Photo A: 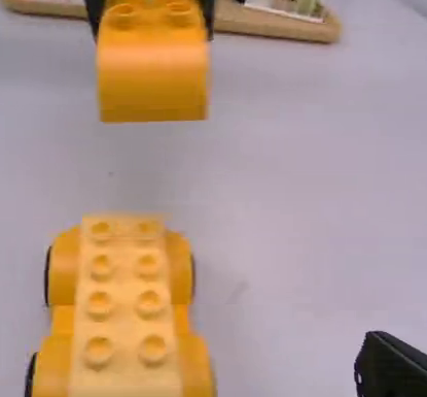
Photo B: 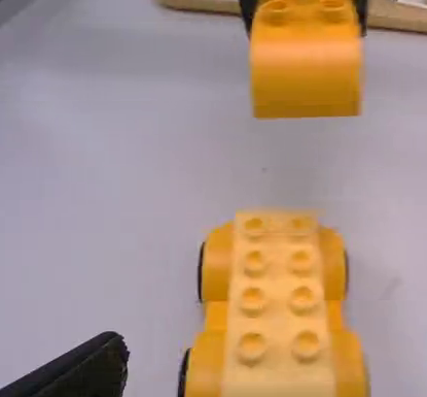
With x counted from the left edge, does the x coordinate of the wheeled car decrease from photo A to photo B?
no
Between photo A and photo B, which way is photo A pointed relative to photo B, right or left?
right
